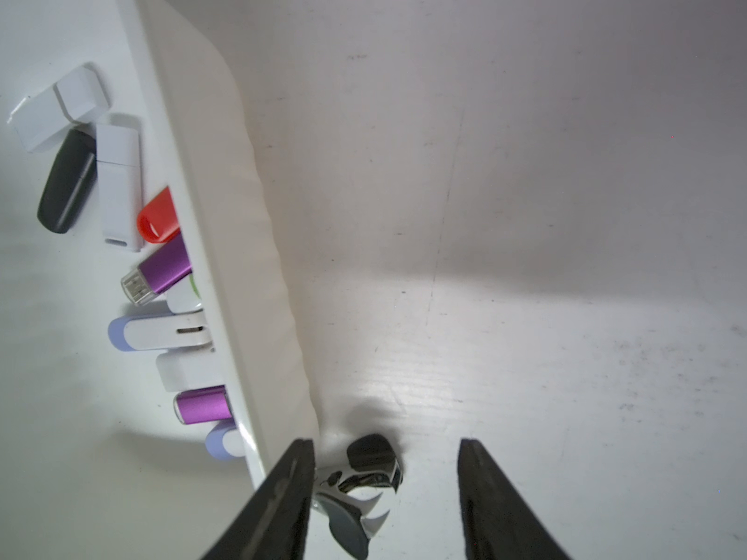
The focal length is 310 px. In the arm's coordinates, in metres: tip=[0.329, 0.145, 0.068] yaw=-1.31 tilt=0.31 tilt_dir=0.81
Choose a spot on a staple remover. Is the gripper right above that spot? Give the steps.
Staple remover: at (365, 475)
Going straight down, the gripper lands at: (398, 364)
Offset right in the image ≈ -0.014 m
Offset up in the image ≈ -0.054 m
Image right, in the arm's axes = (cos(yaw), sin(yaw)) = (cos(-1.31), sin(-1.31)) = (0.258, -0.966)
Image up, in the arm's axes = (-sin(yaw), cos(yaw)) = (0.966, 0.258)
Move = offset right · image right + offset up · image up = -0.014 · (0.258, -0.966) + (-0.054) · (0.966, 0.258) = (-0.056, 0.000) m
Target = tip + move = (0.329, 0.145) + (-0.056, 0.000) = (0.273, 0.145) m
Distance to move = √((-0.056)² + 0.000²) = 0.056 m
Lined up (within 0.02 m)? 0.056 ≥ 0.02, so no
